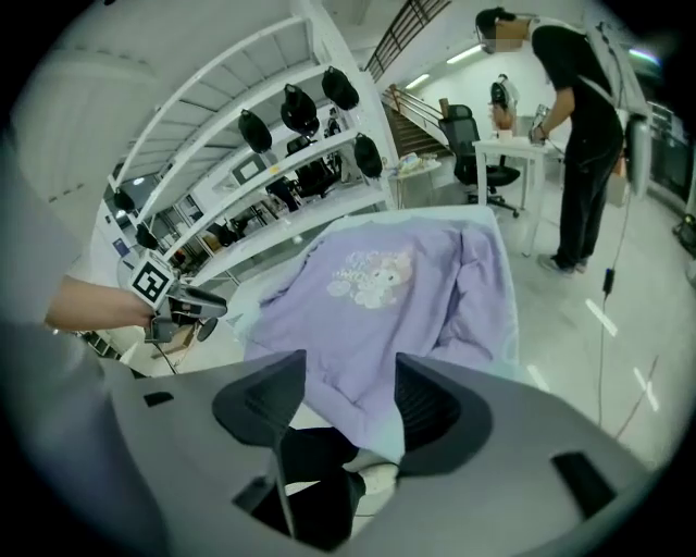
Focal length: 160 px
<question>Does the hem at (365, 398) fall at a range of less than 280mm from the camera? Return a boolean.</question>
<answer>True</answer>
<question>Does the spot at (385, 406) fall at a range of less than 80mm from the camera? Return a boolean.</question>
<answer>False</answer>
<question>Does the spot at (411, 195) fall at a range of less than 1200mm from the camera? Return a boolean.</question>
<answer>False</answer>
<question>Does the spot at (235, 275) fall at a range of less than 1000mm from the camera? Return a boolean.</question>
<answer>False</answer>
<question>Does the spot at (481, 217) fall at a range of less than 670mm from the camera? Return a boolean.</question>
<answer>True</answer>
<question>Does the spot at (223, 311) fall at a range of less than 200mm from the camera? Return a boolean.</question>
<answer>False</answer>
